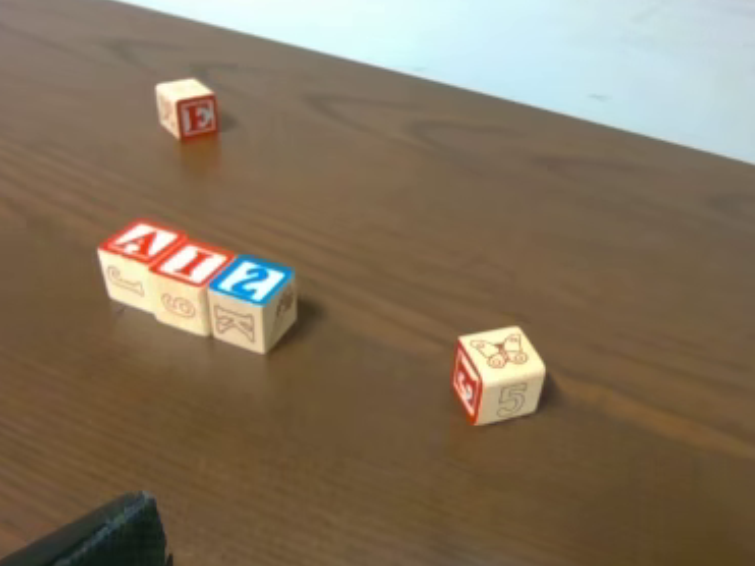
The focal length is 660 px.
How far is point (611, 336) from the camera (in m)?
0.355
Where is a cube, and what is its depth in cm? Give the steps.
Position in the image: (186, 98)
Opposite edges: (183, 79), (192, 138)
Apparent span = sqrt((192 - 183)^2 + (138 - 79)^2) = 60 px
Real span: about 4.0 cm
Depth = focal length * real span / apparent span = 660 * 4.0 / 60 = 44.0 cm
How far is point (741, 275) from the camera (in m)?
0.422
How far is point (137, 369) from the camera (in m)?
0.290
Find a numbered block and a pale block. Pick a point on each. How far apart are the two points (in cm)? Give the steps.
Numbered block: pixel (497, 377), depth: about 27.7 cm
Pale block: pixel (182, 275), depth: about 29.5 cm
Offset across the image: about 14.7 cm
Depth offset = 29.5 - 27.7 = 1.8 cm
Straight-line distance = sqrt(offset across the image^2 + depth offset^2) = sqrt(14.7^2 + 1.8^2) = 14.8 cm
